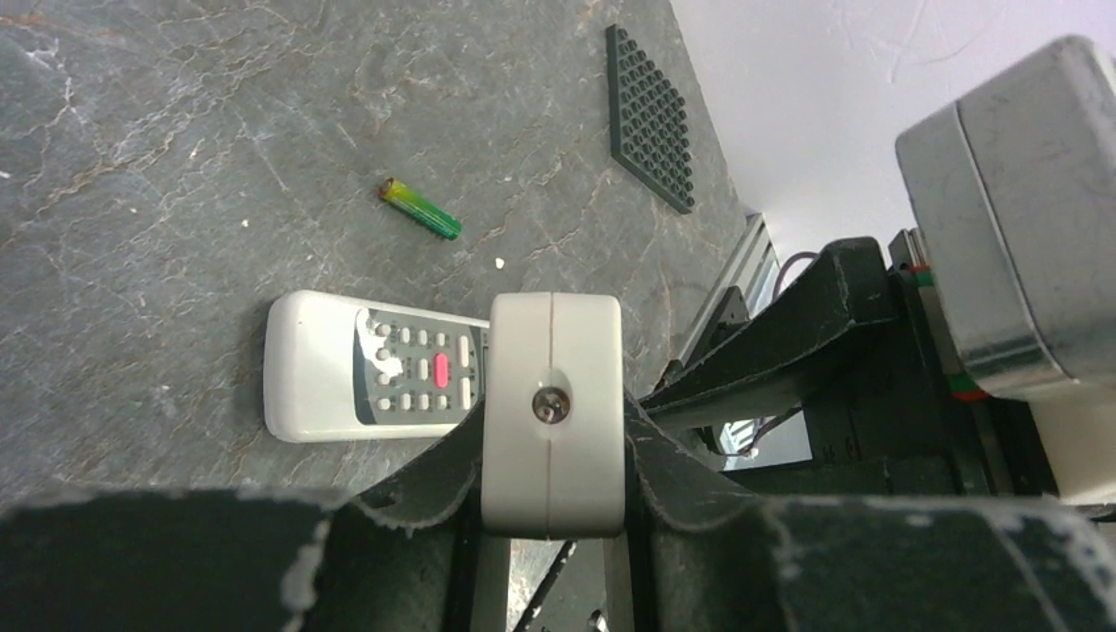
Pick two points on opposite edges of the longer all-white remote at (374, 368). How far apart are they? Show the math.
Physical span ≈ 5.3 cm
Endpoints: (370, 439), (378, 302)
Apparent span = √((378 − 370)² + (439 − 302)²) = 137 px
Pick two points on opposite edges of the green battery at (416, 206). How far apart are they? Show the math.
Physical span ≈ 4.3 cm
Endpoints: (383, 185), (458, 234)
Apparent span = √((458 − 383)² + (234 − 185)²) = 90 px
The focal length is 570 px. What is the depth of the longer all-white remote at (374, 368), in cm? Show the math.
Distance = focal length × physical span ÷ apparent span = 570 × 5.3 ÷ 137 = 22.1 cm
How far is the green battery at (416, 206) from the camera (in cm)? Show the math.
Distance = focal length × physical span ÷ apparent span = 570 × 4.3 ÷ 90 = 27.2 cm
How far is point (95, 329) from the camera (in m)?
0.163
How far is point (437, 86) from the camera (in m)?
0.300
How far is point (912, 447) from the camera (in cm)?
12.4
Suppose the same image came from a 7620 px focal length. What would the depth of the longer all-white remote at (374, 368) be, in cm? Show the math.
Distance = focal length × physical span ÷ apparent span = 7620 × 5.3 ÷ 137 = 294.8 cm
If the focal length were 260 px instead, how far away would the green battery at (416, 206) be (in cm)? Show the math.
Distance = focal length × physical span ÷ apparent span = 260 × 4.3 ÷ 90 = 12.4 cm
